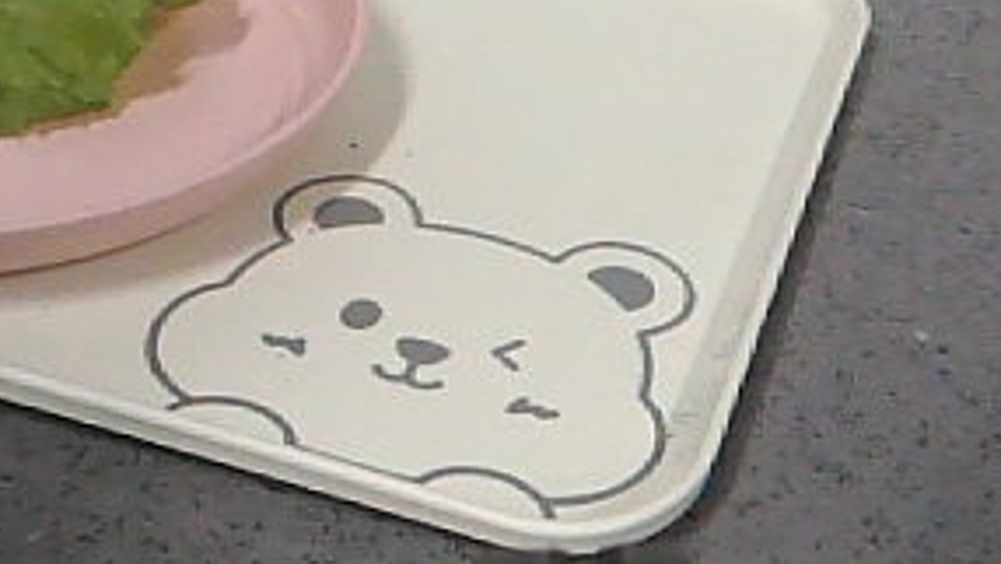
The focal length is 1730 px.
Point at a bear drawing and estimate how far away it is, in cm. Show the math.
Pixel: (460, 359)
Edges: (215, 284), (653, 396)
Span in pixels = √((653 − 215)² + (396 − 284)²) = 452 px
Actual span ≈ 10.3 cm
Distance = focal length × actual span ÷ span in pixels = 1730 × 10.3 ÷ 452 = 39.4 cm
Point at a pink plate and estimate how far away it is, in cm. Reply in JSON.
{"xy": [243, 68], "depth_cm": 46.7}
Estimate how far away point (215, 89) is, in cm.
45.7
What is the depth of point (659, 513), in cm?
34.7
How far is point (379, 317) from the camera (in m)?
0.396
